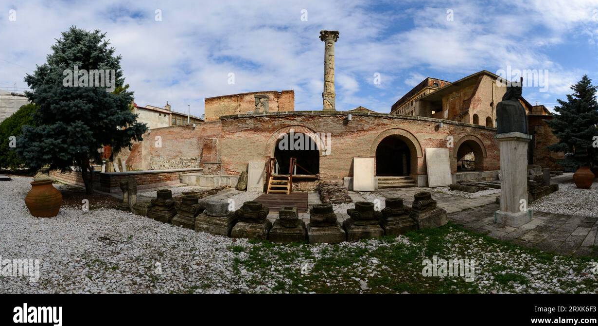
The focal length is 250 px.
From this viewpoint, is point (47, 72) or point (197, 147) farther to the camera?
point (197, 147)

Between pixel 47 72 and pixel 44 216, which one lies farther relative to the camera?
pixel 47 72

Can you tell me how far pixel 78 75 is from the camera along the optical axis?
843 cm

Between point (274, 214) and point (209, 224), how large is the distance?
2.05 meters

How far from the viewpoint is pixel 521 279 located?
124 inches

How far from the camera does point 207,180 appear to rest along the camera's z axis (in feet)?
43.4

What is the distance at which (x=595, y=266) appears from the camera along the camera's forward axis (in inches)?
132

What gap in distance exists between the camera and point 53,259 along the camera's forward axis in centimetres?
388

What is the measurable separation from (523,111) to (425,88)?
26.4 m

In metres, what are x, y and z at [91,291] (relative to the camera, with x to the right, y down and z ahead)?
(-2.53, 1.57, 3.08)

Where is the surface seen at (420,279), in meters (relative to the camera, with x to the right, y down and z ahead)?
(1.70, 1.62, 3.43)

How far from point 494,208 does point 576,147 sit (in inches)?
445

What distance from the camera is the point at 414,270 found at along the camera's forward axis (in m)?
3.71

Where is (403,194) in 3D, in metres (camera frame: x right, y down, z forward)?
(4.55, 1.37, 10.67)

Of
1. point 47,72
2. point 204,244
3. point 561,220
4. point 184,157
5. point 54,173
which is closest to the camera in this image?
point 204,244

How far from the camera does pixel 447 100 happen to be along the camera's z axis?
71.7 feet

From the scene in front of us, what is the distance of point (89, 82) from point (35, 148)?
2545 mm

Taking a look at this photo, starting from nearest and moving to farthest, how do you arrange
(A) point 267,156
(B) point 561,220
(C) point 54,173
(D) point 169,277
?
(D) point 169,277 → (B) point 561,220 → (A) point 267,156 → (C) point 54,173

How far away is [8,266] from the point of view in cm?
364

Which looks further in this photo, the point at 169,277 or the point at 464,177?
the point at 464,177

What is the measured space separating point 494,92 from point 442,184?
41.0ft

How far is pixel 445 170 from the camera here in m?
13.2

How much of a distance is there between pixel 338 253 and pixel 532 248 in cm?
331
